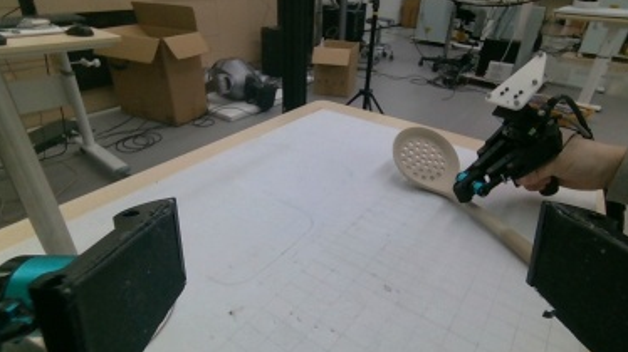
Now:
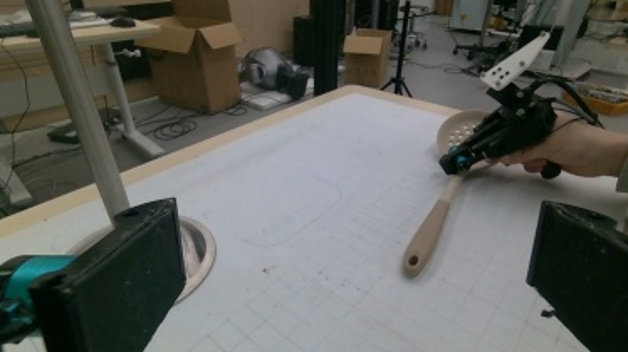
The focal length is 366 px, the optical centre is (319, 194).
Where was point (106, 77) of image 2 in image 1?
[63, 88]
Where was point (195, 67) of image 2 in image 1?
[159, 78]
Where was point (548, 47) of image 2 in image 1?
[509, 61]
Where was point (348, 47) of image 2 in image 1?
[316, 58]
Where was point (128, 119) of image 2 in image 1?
[87, 132]
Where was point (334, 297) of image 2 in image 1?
[308, 342]
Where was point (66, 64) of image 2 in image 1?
out of view
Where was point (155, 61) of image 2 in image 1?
[116, 70]
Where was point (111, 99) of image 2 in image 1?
[68, 110]
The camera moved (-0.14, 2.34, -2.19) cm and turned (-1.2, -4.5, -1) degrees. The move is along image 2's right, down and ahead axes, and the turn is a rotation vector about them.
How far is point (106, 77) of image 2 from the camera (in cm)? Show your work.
Match in image 1: (63, 88)
Lens distortion: small
Without the rotation = (63, 88) rotated by (1.2, 4.5, 1) degrees = (104, 81)
Parallax in y = 81 - 77 = 4 px, too small to triangulate
Depth by eye ≈ 178.8 cm
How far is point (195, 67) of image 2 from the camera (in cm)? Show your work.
Match in image 1: (159, 78)
Lens distortion: small
Without the rotation = (159, 78) rotated by (1.2, 4.5, 1) degrees = (193, 71)
Parallax in y = 71 - 67 = 4 px, too small to triangulate
Depth by eye ≈ 215.6 cm
